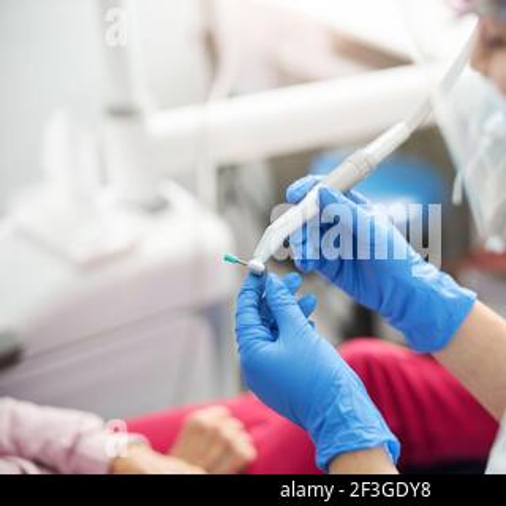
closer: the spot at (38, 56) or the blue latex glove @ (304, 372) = the blue latex glove @ (304, 372)
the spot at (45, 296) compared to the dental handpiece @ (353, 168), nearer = the dental handpiece @ (353, 168)
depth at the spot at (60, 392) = 1.4 meters
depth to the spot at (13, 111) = 1.6 meters
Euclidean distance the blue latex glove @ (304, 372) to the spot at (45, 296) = 0.4 meters
